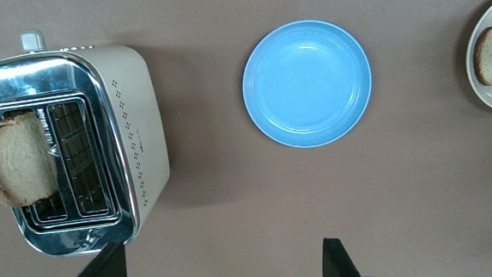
> Do the fingers need to come up or go down in the wrist cam's view to aim at the toaster at (88, 94)?
Up
> Q: how far are the fingertips from the bread at (16, 163)? I need it in centimeters.
31.2 cm
> How far ahead along the tool axis is the toaster at (88, 94) from the TCP? I need it in centimeters.
20.4 cm
> The toaster at (88, 94) — left of the gripper or not? Write 1 for yes and 0 for no.
1
